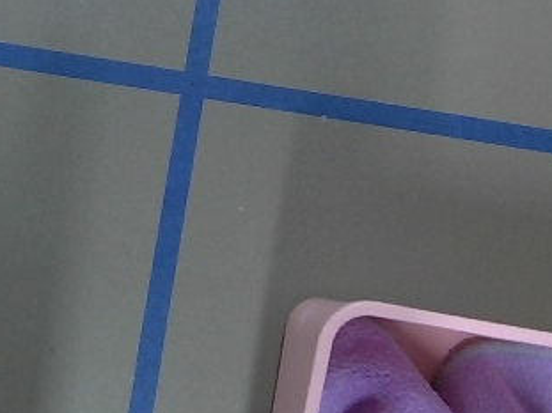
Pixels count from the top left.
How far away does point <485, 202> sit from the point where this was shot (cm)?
36.1 centimetres
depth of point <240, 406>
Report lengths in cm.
34.5 centimetres
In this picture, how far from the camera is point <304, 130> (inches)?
13.7 inches
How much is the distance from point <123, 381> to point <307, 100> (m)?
0.140 metres
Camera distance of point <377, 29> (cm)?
35.4 centimetres
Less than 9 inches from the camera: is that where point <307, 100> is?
No
